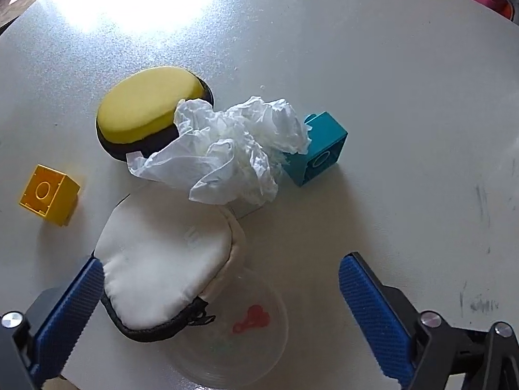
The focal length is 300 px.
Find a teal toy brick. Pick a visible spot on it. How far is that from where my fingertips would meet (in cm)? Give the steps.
Where the fingertips would meet: pixel (222, 258), depth: about 12.9 cm
Teal toy brick: pixel (328, 136), depth: about 14.8 cm
Ahead = object depth - fingertip depth = 14.8 - 12.9 = 1.9 cm
Right of the fingertips: about 5.6 cm
Down from the fingertips: about -5.7 cm
Distance = sqrt(ahead^2 + right^2 + down^2) = sqrt(1.9^2 + 5.6^2 + (-5.7)^2) = 8.2 cm
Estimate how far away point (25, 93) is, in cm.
25.7
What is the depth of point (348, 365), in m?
0.124
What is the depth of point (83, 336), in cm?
14.9
